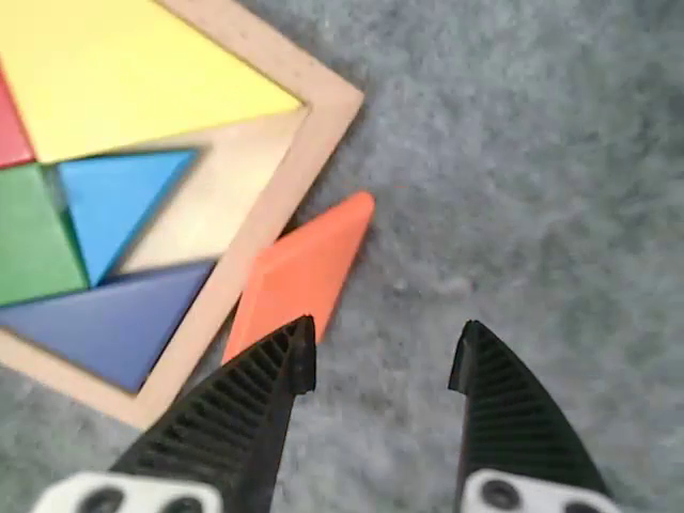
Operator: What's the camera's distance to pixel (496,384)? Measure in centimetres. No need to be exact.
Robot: 10cm.
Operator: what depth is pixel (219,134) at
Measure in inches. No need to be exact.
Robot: 5in.
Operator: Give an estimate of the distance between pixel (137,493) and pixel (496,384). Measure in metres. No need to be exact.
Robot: 0.07m.
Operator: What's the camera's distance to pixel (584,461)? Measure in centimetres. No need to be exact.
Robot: 8cm.
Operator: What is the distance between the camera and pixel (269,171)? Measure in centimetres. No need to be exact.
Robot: 13cm.
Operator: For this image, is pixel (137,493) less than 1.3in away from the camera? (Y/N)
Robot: N.
